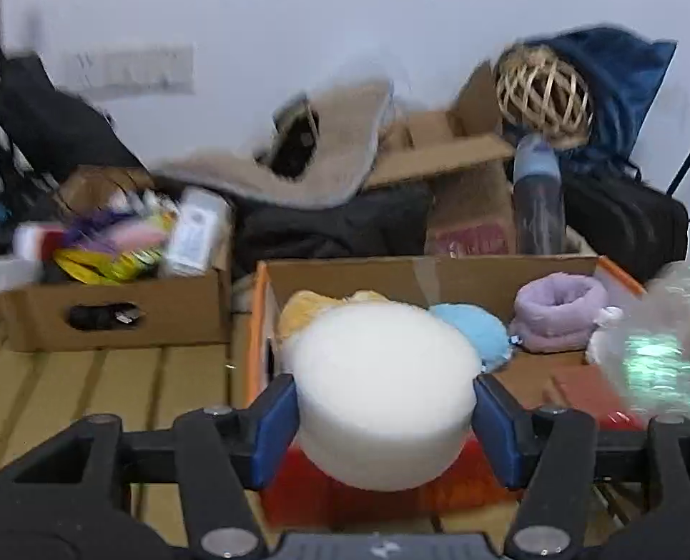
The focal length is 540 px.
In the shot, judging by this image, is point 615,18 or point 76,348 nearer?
point 76,348

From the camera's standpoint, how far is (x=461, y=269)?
1.556ft

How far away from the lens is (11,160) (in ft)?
2.26

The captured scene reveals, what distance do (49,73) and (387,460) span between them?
3.336 ft

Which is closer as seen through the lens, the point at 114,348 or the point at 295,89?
the point at 114,348

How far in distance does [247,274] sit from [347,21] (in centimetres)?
59.6

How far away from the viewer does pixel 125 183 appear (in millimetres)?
671

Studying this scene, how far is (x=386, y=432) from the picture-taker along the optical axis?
0.13 meters

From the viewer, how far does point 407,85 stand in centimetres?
91.7

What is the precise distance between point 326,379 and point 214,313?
323mm

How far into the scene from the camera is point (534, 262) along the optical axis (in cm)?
47.8

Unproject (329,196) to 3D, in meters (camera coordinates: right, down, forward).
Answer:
(-0.017, -0.090, 0.571)

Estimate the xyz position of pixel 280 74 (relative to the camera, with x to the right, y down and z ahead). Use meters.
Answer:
(-0.124, -0.379, 0.936)

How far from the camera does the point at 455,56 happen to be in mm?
969

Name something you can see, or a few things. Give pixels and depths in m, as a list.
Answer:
- red cardboard box (412, 272): 0.470 m
- white round foam sponge (384, 387): 0.140 m

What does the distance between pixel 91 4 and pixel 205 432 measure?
99.9 centimetres

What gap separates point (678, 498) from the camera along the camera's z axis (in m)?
0.06

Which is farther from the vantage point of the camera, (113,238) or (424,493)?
(113,238)
